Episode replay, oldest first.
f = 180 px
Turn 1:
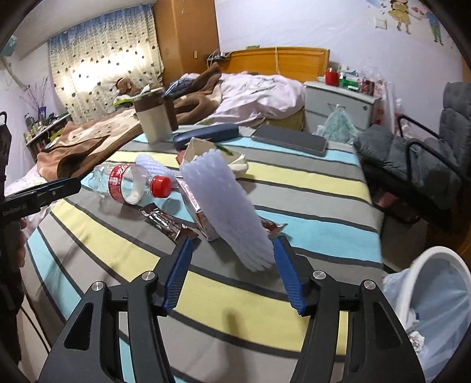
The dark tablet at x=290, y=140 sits 13.7 in from the camera.
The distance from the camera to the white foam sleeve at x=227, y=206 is 5.5 in.
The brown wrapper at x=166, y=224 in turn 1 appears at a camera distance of 8.2 in.
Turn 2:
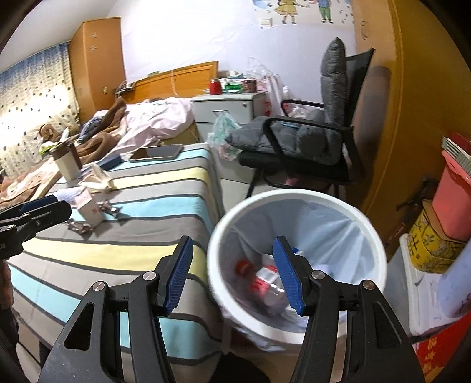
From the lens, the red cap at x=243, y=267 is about 11.5 in away.
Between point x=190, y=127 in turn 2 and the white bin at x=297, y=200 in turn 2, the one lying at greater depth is point x=190, y=127 in turn 2.
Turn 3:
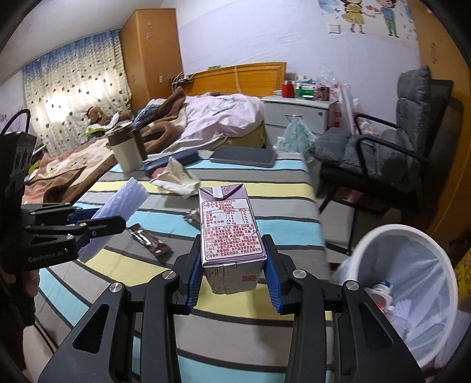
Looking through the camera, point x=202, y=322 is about 6.0 in away.
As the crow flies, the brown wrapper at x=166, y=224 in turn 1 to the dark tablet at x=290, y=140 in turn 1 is 11.3 in.
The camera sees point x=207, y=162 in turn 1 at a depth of 5.2 in.
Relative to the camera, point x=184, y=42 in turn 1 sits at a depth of 56.9 in.
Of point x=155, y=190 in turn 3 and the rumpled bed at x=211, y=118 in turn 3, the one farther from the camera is the rumpled bed at x=211, y=118 in turn 3.
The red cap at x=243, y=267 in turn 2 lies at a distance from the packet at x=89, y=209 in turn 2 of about 11.4 in.
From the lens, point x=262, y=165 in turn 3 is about 15.8 in away.
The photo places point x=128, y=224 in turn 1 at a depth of 8.8 in.
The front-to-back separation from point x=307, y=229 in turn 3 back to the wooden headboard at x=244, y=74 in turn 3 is 41.5 in.
